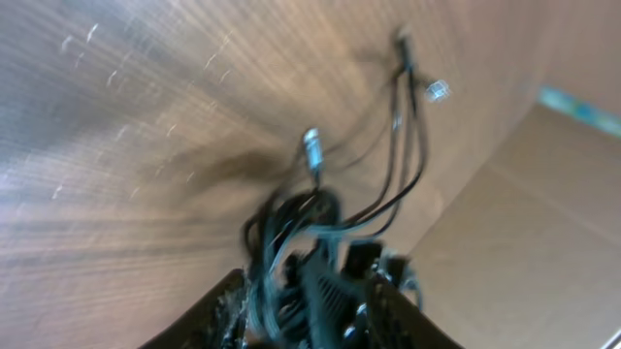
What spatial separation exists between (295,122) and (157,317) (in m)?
0.207

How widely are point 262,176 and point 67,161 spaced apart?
130 millimetres

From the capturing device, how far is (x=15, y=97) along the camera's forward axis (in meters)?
0.122

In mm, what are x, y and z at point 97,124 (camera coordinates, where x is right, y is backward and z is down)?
(-101, -147, -24)

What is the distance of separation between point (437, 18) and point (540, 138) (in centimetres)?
73.6

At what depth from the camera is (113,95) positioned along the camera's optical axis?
0.473ft

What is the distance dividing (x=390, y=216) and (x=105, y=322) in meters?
0.437

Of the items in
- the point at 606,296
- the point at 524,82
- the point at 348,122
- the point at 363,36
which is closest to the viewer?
the point at 363,36

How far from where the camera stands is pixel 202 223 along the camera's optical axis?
0.238m

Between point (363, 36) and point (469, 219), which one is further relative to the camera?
point (469, 219)

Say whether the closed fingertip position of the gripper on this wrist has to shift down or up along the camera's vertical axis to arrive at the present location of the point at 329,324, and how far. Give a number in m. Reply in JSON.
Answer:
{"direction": "down", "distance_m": 0.070}

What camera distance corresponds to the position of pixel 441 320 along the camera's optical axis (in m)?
0.830

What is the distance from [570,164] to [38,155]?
3.302ft

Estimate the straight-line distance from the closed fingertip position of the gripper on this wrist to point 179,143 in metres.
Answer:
0.127

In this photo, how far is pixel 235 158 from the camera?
0.221 metres

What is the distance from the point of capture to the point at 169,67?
15.3 centimetres

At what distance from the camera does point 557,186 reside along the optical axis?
78.6 cm

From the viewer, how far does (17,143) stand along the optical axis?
131 millimetres

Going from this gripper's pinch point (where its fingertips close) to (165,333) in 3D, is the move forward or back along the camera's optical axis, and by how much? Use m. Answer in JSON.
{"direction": "back", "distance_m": 0.037}

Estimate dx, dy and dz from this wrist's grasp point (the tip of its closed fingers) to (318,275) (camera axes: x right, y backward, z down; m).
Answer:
(0.006, -0.132, 0.039)

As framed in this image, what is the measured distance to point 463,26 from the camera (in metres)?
0.323

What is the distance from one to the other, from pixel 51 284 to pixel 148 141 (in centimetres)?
10.5

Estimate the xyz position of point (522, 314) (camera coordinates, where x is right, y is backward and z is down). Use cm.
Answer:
(50.9, -75.4, 33.7)

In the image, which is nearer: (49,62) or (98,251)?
(49,62)

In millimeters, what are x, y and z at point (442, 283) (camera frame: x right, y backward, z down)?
(356, -850, 294)

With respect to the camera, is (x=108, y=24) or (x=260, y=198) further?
(x=260, y=198)

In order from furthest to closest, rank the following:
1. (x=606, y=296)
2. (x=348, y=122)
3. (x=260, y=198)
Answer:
(x=606, y=296)
(x=348, y=122)
(x=260, y=198)
